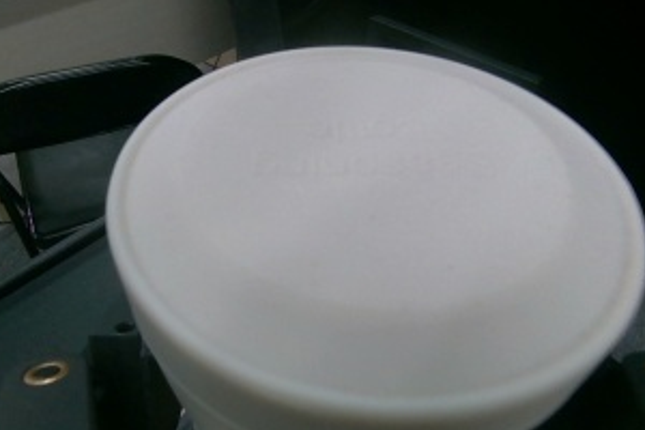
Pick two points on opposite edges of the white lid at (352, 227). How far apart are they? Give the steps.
Actual span ≈ 7.1 cm
Edge pixels: (110, 227), (641, 227)
Span in the image = 641 - 110 = 531 px
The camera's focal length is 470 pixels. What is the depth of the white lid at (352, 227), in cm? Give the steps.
Distance = focal length · actual span / span in the image = 470 · 7.1 / 531 = 6.3 cm
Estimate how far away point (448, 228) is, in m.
0.063
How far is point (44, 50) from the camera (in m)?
1.404
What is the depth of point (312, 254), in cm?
6.0
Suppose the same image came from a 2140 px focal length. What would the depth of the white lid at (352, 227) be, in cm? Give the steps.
Distance = focal length · actual span / span in the image = 2140 · 7.1 / 531 = 28.6 cm
